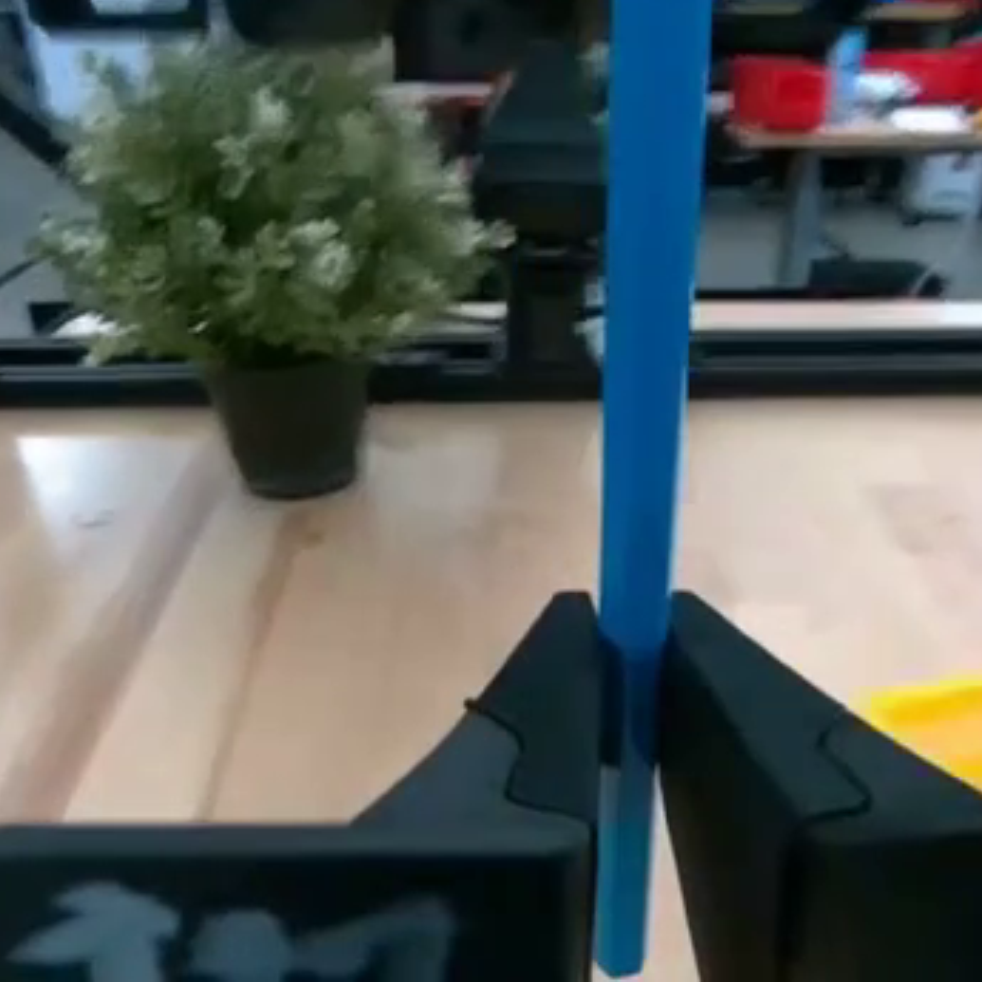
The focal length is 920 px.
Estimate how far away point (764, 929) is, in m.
0.063
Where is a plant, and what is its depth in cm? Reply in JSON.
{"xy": [274, 240], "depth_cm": 36.0}
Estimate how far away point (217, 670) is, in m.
0.350
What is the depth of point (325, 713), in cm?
33.0
